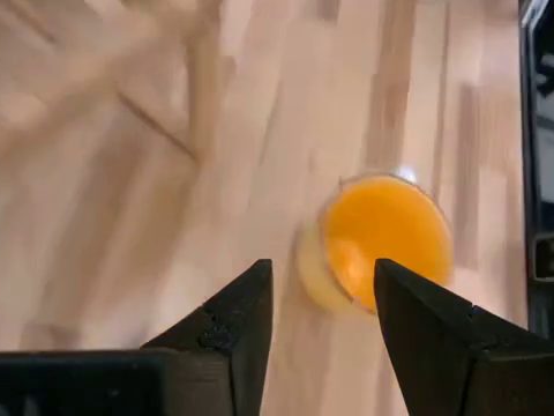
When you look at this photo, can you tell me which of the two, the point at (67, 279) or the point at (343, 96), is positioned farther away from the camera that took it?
The point at (343, 96)

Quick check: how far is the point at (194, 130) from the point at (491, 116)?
Approx. 33.1cm

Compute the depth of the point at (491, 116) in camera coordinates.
Approx. 41.7cm

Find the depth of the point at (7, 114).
Approx. 30.7cm

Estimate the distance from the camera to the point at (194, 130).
Approx. 34.1cm

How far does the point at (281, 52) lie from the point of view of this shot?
Approx. 38.7cm

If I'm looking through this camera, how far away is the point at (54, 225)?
Approx. 29.8cm

